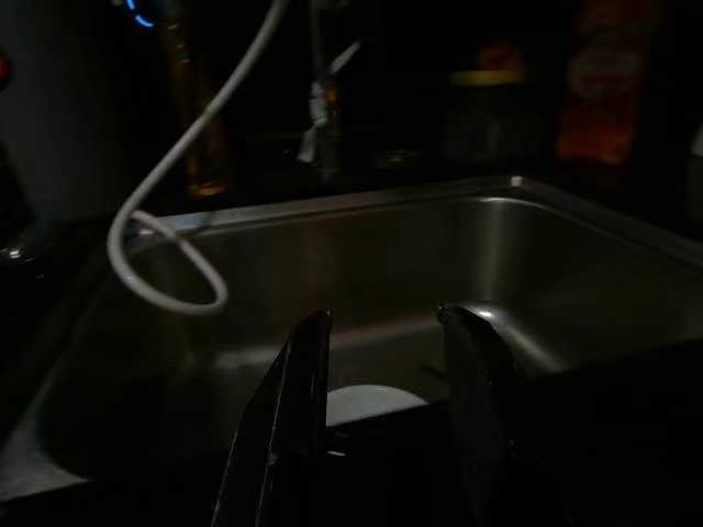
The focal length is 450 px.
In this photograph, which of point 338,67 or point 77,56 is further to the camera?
point 338,67

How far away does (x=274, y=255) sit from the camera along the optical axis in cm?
53.9

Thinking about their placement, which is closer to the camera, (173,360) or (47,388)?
(47,388)

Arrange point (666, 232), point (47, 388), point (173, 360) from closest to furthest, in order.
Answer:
1. point (47, 388)
2. point (666, 232)
3. point (173, 360)

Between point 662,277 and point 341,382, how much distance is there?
1.148ft

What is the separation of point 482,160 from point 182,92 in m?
0.392

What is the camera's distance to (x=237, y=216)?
52.7 cm

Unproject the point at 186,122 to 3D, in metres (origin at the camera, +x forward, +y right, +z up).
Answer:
(0.495, -0.185, 0.150)

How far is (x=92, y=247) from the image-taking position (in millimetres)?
410

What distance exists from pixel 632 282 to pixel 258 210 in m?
0.410

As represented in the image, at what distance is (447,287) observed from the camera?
0.607 metres

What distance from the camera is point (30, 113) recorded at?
41.3cm

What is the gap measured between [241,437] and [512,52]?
608mm

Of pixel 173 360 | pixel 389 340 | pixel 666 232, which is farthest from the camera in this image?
pixel 389 340

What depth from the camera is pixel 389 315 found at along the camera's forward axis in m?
0.597

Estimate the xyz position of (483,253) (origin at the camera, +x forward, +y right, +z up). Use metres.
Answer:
(0.593, 0.177, 0.004)

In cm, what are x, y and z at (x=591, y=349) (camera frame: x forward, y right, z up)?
(48.0, 26.2, -10.2)

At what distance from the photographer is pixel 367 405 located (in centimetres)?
44.5

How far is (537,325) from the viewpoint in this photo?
548 millimetres

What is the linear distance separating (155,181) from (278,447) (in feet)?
1.404

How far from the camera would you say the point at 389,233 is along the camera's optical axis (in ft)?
1.856

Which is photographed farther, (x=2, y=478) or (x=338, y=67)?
(x=338, y=67)

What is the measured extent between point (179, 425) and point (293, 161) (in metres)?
0.355
